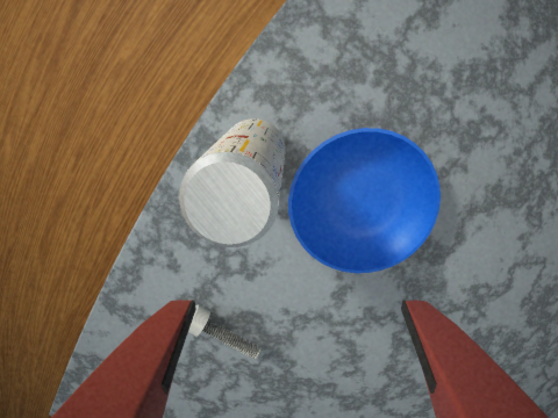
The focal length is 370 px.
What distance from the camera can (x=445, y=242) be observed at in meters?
0.336

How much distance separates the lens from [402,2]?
25.9 cm

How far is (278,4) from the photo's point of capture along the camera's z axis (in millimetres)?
787

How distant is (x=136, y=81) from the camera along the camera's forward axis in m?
0.868

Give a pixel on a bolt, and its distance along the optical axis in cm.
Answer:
(221,333), 36.3 cm

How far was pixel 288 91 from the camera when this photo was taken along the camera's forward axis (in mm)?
292

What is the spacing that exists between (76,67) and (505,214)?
102.5 cm

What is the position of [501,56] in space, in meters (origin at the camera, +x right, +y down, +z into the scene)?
(0.196, -0.138, 0.267)

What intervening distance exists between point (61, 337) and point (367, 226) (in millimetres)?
1376

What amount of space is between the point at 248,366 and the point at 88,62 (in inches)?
34.18

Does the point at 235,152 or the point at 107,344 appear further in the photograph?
the point at 107,344

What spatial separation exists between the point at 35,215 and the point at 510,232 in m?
1.245

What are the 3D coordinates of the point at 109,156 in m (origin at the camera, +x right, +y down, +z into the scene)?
(-0.470, -0.144, 0.943)

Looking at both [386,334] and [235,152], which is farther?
[386,334]

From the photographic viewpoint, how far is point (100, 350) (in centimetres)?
41.2

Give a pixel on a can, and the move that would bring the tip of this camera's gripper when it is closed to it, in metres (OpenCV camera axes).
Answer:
(235,185), offset (-0.028, -0.045, 0.062)

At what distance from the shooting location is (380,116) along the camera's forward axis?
11.66 inches

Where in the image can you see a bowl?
(364, 200)

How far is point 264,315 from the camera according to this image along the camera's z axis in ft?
1.232
